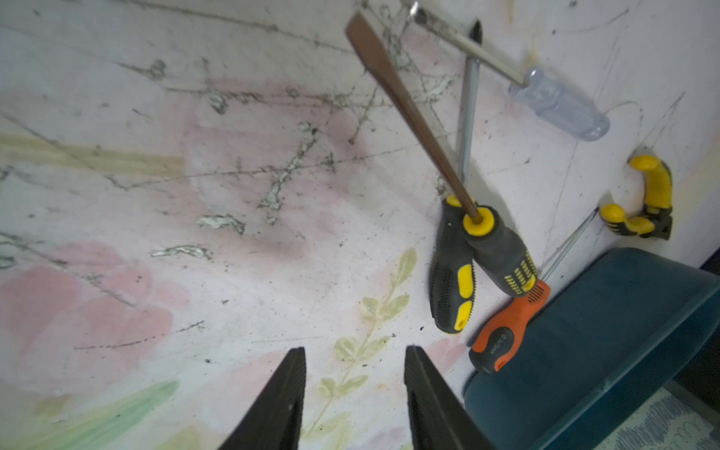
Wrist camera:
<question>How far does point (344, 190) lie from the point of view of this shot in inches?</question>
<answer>5</answer>
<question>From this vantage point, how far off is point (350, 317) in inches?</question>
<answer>6</answer>
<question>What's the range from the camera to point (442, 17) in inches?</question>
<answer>4</answer>
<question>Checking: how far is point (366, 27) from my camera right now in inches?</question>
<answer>4</answer>
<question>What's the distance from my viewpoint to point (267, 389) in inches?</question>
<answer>3</answer>
